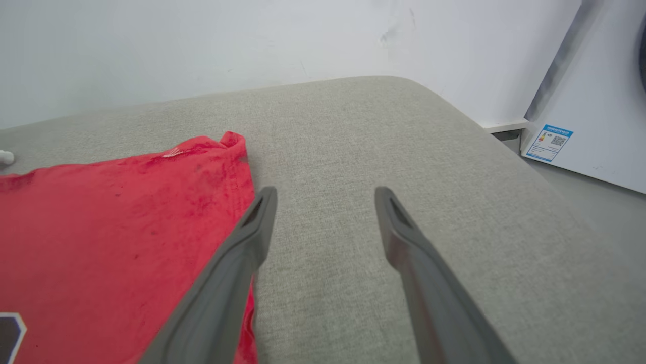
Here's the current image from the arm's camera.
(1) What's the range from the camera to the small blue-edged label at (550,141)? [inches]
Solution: around 27.5 in
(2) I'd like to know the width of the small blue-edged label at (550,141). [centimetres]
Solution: around 7.6 cm
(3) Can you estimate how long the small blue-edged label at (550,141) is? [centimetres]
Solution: around 10.8 cm
